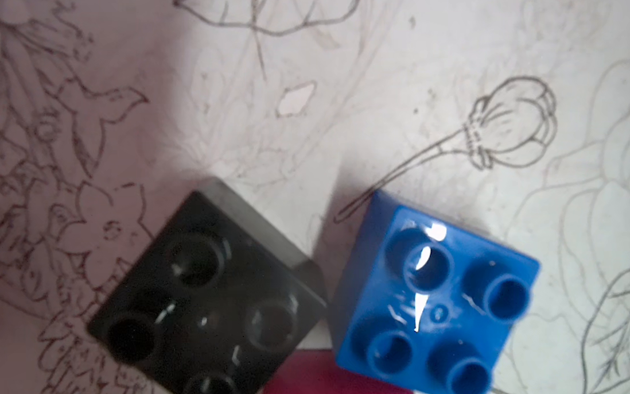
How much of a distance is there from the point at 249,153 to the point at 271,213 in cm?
1.3

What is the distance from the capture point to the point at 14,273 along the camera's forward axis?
8.8 centimetres

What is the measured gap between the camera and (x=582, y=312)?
0.095 meters

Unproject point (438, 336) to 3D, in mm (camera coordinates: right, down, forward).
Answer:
(24, 25, 72)

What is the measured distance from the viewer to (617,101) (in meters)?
0.088

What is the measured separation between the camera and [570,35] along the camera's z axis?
0.085 metres

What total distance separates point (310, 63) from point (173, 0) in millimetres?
29

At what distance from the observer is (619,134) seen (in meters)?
0.089

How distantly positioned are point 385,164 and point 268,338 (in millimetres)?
43

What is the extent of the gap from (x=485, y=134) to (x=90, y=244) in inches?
3.59

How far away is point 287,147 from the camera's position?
0.283ft

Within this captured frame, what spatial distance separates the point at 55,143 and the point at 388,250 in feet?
0.233

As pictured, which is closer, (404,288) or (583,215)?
(404,288)

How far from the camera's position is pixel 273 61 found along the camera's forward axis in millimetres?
84

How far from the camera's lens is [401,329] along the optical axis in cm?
6.8

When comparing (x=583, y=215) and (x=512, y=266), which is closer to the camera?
(x=512, y=266)

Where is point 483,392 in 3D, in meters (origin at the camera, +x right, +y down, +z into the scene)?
(0.032, 0.035, 0.070)

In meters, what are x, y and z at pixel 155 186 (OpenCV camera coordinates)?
(-0.034, -0.002, 0.086)

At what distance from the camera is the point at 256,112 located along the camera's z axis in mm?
85
